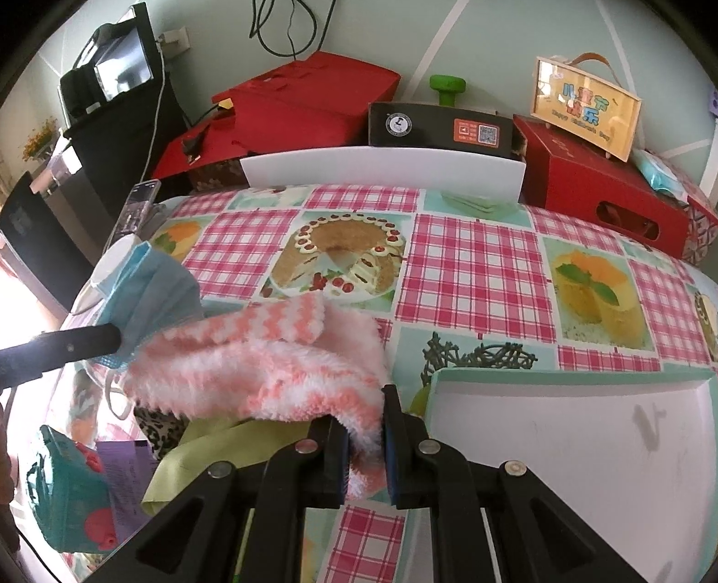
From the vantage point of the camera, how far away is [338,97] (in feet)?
1.082

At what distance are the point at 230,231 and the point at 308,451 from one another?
28.7 cm

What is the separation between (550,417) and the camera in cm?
13.1

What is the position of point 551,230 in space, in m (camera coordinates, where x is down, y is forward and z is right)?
(-0.068, 0.236, 0.197)

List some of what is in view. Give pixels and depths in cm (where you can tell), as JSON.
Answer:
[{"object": "yellow-green fabric", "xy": [193, 458], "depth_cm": 11.1}, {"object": "black box", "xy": [441, 126], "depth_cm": 28.8}, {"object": "white board", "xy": [380, 172], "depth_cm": 34.0}, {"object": "empty white tray", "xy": [588, 435], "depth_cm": 11.6}, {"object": "purple packet", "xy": [124, 480]}, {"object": "yellow gift box", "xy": [588, 115]}]

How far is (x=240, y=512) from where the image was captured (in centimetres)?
5.6

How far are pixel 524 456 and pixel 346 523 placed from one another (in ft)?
0.355

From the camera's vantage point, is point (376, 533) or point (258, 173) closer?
point (376, 533)

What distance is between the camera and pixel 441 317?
0.630ft

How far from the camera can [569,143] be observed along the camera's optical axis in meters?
0.323

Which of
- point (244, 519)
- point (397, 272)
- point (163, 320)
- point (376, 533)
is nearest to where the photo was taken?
point (244, 519)

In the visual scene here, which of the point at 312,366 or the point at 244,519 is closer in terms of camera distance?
the point at 244,519

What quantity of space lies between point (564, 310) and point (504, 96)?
513 millimetres

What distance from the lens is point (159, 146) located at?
1.571 feet

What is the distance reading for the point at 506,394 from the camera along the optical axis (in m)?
0.144

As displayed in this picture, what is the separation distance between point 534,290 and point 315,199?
243 mm

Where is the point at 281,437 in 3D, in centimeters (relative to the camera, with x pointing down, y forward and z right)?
(7.2, 12.3, -3.9)

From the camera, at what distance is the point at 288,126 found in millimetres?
337
